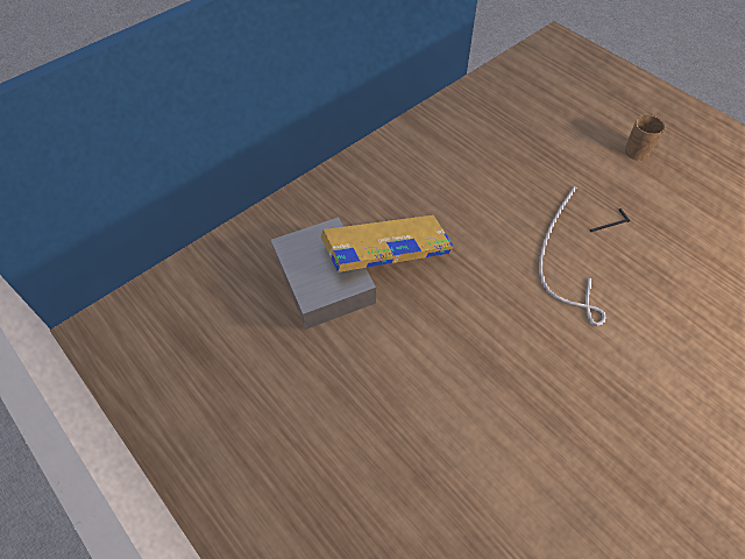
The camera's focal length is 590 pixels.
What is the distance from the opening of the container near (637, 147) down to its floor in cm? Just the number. 4.1
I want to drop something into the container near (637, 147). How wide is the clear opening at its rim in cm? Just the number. 3.5
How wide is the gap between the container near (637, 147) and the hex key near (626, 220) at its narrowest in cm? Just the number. 9.9
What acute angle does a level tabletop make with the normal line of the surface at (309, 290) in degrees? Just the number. 90
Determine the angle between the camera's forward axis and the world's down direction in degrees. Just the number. 34
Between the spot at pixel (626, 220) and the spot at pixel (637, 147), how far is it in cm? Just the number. 12.0
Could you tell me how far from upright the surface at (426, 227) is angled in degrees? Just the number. 73
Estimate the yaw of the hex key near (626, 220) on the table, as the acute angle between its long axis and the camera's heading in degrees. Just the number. 72
